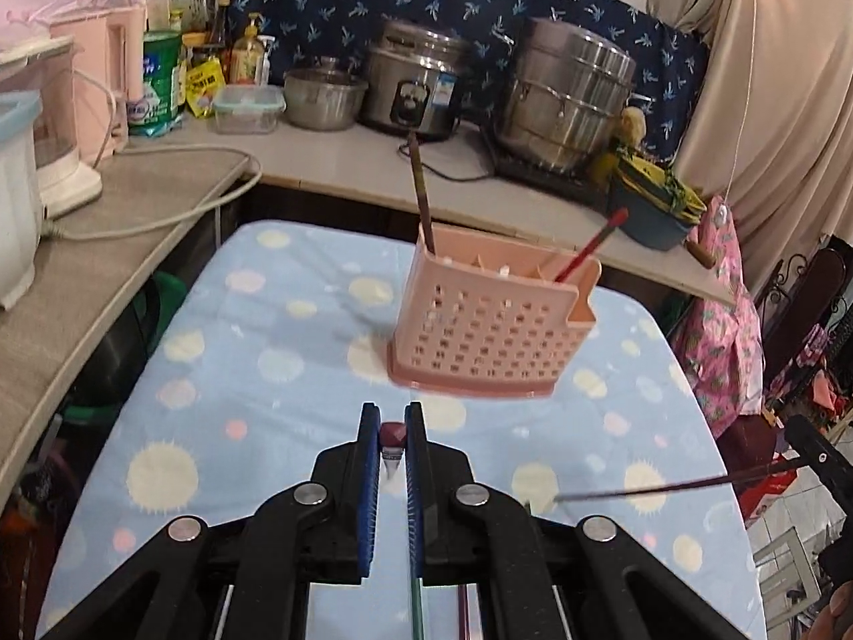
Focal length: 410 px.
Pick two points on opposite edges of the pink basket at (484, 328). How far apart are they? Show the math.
True size ≈ 16.1 cm
Edges: (484, 397), (502, 237)
Apparent size = √((502 - 484)² + (397 - 237)²) = 161 px
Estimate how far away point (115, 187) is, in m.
0.46
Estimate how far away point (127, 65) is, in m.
0.43
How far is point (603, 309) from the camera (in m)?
0.59
